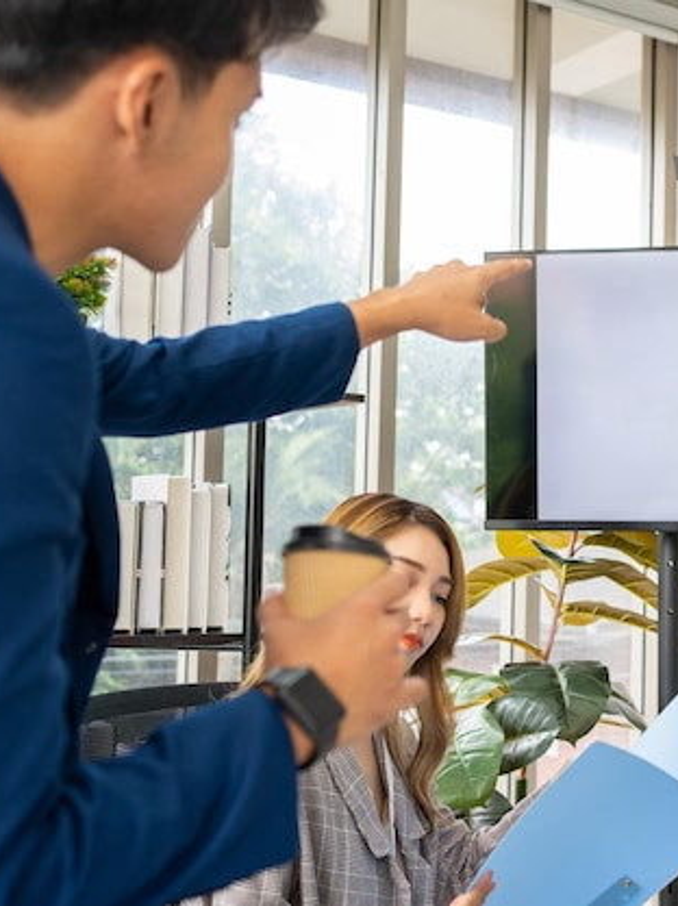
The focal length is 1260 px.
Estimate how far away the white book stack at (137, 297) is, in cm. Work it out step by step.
Opposite edges: (136, 261), (133, 338)
Real span: about 15.7 cm
Span in pixels = sqrt((136 - 133)^2 + (338 - 261)^2) = 77 px
Depth = focal length * real span / span in pixels = 1260 * 15.7 / 77 = 256.9 cm
